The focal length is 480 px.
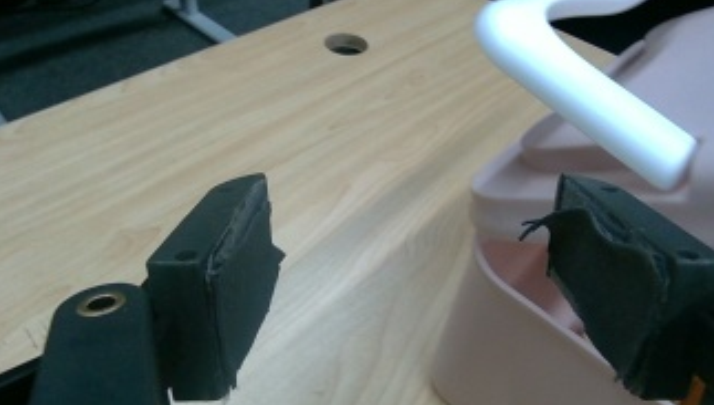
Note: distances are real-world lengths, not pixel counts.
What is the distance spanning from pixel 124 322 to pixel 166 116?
406 millimetres

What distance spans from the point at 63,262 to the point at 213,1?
186.5 centimetres

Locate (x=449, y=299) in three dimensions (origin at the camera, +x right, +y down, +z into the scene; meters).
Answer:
(0.064, 0.067, 0.326)

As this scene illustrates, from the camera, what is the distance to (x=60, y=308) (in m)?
0.07

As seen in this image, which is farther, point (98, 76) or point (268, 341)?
point (98, 76)

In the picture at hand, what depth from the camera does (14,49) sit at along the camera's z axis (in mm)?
1624

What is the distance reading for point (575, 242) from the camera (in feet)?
0.30

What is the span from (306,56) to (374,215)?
23.6 centimetres

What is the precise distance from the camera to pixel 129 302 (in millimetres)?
71

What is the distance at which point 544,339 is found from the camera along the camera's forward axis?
0.18 meters

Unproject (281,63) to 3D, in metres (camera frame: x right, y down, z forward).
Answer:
(-0.078, -0.146, 0.512)

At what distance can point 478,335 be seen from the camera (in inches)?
8.51

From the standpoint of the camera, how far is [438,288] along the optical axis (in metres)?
0.33

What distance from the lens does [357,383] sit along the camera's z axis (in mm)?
280

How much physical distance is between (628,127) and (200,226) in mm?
126

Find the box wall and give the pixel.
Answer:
(536, 383)

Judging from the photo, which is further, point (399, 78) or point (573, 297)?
point (399, 78)

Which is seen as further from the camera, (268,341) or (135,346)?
(268,341)
